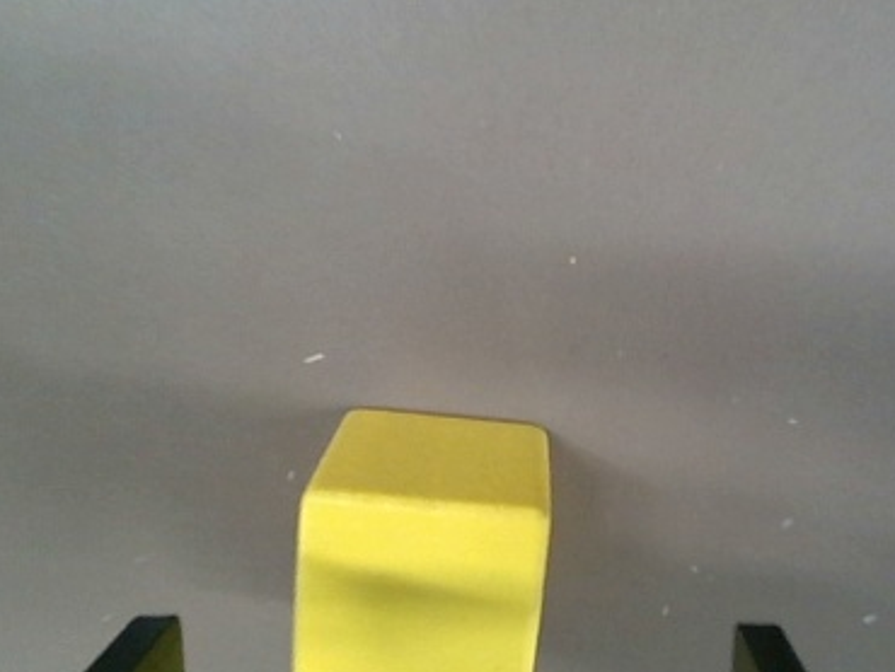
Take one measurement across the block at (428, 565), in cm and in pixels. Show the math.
Physical size ≈ 5.0 cm
Opposite edges: (296, 553), (544, 576)
Size in the image = sqrt((544 - 296)^2 + (576 - 553)^2) = 249 px
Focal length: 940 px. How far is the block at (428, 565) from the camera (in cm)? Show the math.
Depth = focal length * physical size / size in the image = 940 * 5.0 / 249 = 18.9 cm
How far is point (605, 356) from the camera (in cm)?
22.7
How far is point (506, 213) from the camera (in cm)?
22.0
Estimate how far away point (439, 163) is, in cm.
21.7
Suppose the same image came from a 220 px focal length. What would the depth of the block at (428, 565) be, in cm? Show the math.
Depth = focal length * physical size / size in the image = 220 * 5.0 / 249 = 4.4 cm
